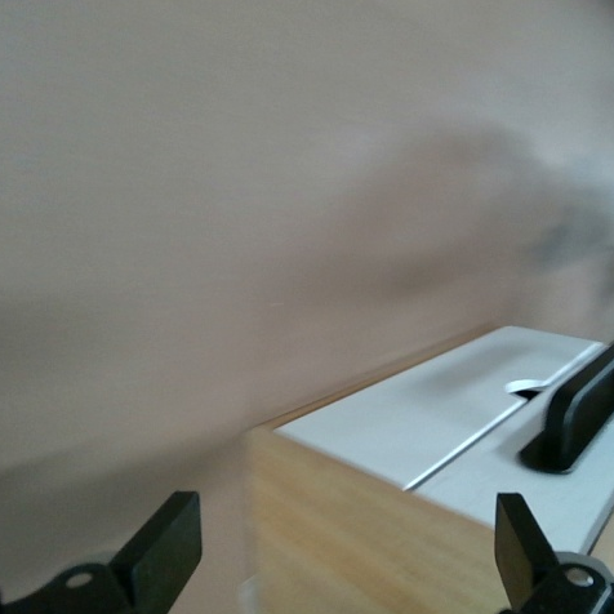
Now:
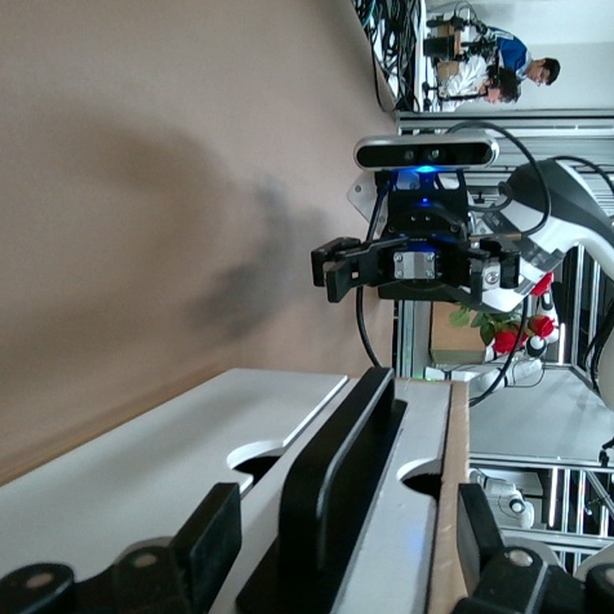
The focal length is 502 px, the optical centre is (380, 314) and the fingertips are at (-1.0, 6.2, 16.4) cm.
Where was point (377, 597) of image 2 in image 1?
[596, 473]
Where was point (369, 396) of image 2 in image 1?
[610, 358]
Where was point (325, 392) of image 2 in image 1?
[578, 352]
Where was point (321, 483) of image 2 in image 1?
[567, 406]
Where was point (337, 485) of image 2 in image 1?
[579, 414]
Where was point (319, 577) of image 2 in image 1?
[562, 455]
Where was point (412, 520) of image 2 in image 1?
out of view
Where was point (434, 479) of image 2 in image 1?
out of view
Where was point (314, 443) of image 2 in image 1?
[567, 384]
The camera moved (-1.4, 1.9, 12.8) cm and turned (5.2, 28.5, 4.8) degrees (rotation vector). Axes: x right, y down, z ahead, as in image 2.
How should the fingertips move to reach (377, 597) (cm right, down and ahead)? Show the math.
In image 1: (596, 473)
Lens distortion: small
With the camera's turn undone = (596, 473) rotated by (-5.2, -28.5, -4.8) degrees = (350, 502)
Parallax in y = 502 - 597 = -95 px
Pixels from centre = 502 - 314 = 188 px
Depth = (focal length * move down - pixels from centre * move ahead) / parallax = (502 * 1.9 - 188 * 12.8) / (-95) = (953.8 - 2406.4) / (-95) = -1452.6 / (-95) = 15.3 cm
Right of the camera = (x - centre x) * depth / focal length = (377 - 380) * 15.3 / 502 = -0.1 cm
Down from the camera = (y - centre y) * depth / focal length = (597 - 314) * 15.3 / 502 = 8.6 cm
Offset = (right, down, depth) - fingertips = (-0.1, 8.6, 15.3) - (-1.0, 6.2, 16.4) = (0.9, 2.4, -1.1) cm
If I closed now, would that point be between the fingertips? no
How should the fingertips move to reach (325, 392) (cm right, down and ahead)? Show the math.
In image 1: (578, 352)
Lens distortion: small
With the camera's turn undone = (578, 352) rotated by (-5.2, -28.5, -4.8) degrees = (324, 390)
Parallax in y = 390 - 392 = -2 px, too small to triangulate
Estimated depth ~ 35.8 cm
Right of the camera = (x - centre x) * depth / focal length = (325 - 380) * 35.8 / 502 = -3.9 cm
Down from the camera = (y - centre y) * depth / focal length = (392 - 314) * 35.8 / 502 = 5.6 cm
Offset = (right, down, depth) - fingertips = (-3.9, 5.6, 35.8) - (-1.0, 6.2, 16.4) = (-2.9, -0.6, 19.4) cm
If I closed now, would that point be between the fingertips? no
